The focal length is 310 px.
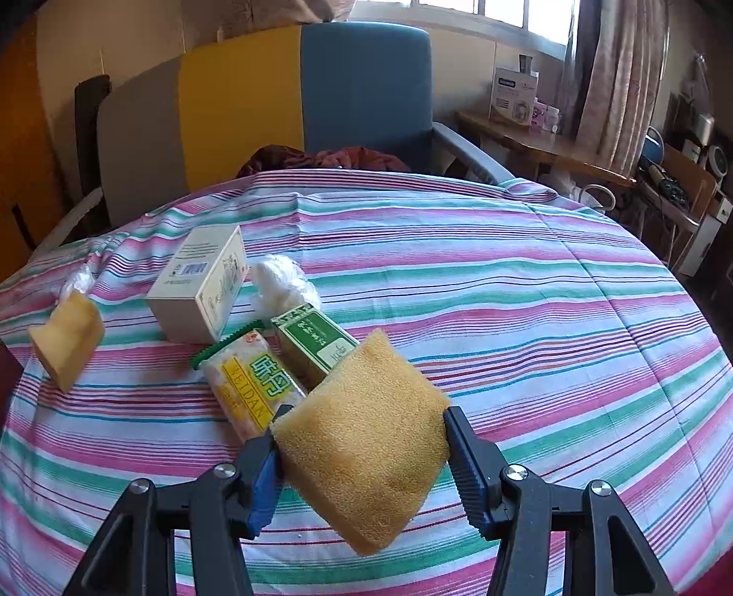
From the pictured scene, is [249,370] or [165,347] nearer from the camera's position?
[249,370]

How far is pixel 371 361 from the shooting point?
119 millimetres

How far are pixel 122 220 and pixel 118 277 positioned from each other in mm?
812

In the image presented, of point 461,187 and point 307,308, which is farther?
point 461,187

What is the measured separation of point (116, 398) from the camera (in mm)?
170

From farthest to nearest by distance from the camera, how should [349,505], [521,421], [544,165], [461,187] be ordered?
[544,165] > [461,187] > [521,421] > [349,505]

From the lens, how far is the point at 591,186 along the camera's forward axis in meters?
0.651

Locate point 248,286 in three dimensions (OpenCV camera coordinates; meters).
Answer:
(-0.108, -0.012, 0.266)

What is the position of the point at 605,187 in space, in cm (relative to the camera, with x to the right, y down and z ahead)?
(73.9, -37.3, 69.5)

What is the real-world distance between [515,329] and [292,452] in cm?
20.8

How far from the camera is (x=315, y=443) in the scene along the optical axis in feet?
0.284

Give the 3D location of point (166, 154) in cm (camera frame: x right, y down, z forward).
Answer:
(-61.1, -46.3, 72.3)

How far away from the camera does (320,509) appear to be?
0.081 metres

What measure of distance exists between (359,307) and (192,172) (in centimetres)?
84.4

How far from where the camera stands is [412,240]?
1.045 ft

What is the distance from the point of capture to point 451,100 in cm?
98.0

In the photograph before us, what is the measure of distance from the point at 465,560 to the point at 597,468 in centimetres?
11.2

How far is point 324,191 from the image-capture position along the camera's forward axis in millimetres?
398

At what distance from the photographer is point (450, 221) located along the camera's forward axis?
1.156 feet

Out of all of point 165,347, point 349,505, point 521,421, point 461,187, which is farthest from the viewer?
point 461,187

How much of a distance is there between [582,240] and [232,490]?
466mm

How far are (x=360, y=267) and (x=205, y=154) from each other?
0.779 meters

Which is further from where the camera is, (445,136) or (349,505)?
(445,136)
